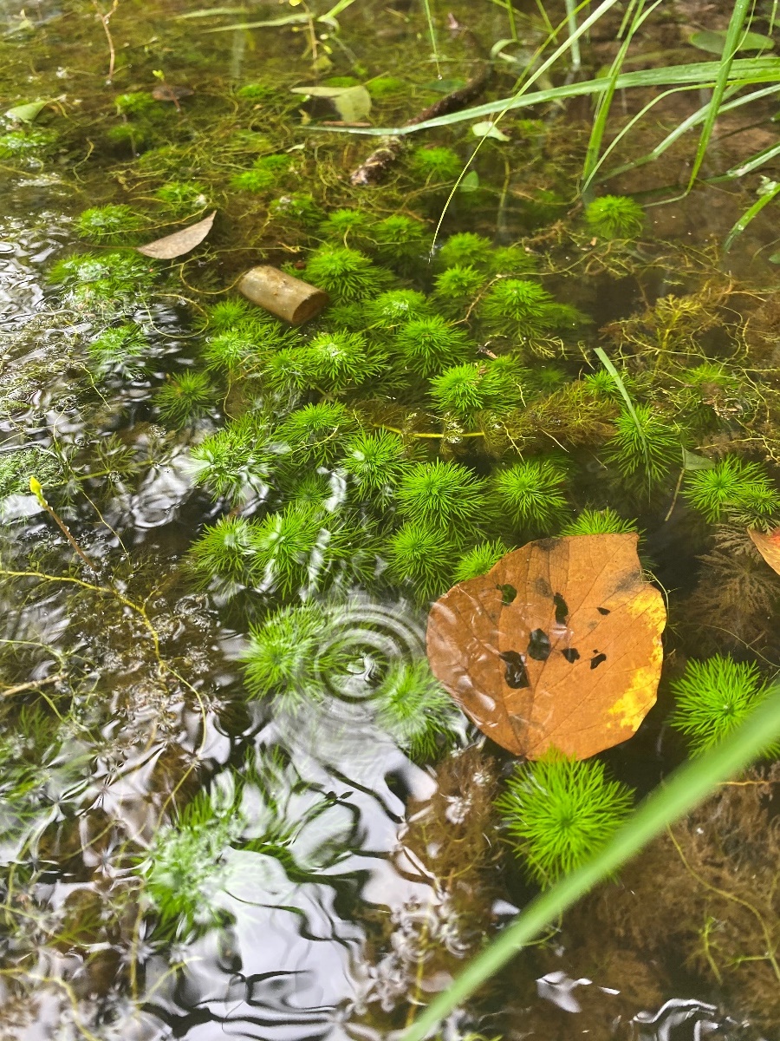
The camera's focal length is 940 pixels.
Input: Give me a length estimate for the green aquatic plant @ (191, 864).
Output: 1.8 inches
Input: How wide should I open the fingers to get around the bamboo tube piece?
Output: 0.8 inches
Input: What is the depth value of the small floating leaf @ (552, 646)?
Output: 12.9 inches
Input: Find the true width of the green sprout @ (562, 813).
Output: 1.5 inches
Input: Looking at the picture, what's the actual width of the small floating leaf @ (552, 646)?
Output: 3.2 inches
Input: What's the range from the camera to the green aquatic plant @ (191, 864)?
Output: 11.9 inches
